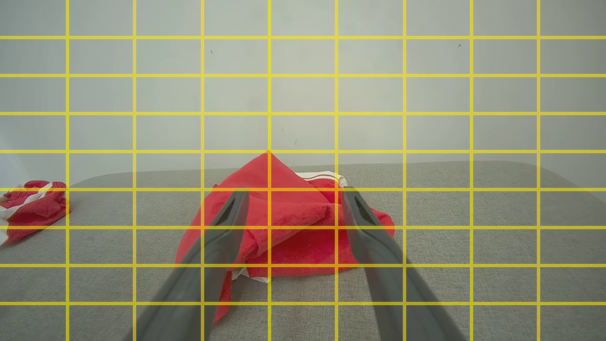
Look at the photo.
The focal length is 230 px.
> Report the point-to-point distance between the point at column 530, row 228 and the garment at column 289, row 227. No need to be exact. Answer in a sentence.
Taking depth into account, the point at column 530, row 228 and the garment at column 289, row 227 are 28cm apart.
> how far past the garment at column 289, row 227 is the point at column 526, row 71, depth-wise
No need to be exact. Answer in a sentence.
Depth-wise, the point at column 526, row 71 exceeds the garment at column 289, row 227 by 29cm.
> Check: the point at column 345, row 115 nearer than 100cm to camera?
yep
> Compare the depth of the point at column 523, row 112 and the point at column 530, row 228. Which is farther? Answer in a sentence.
Of the point at column 523, row 112 and the point at column 530, row 228, the more remote from the camera is the point at column 523, row 112.
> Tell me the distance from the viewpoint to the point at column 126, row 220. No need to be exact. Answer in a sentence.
The distance from the camera to the point at column 126, row 220 comes out to 34cm.
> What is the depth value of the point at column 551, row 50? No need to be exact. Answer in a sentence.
The picture puts the point at column 551, row 50 at a depth of 45cm.
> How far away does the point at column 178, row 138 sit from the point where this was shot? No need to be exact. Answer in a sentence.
The point at column 178, row 138 lies at roughly 69cm from the camera.
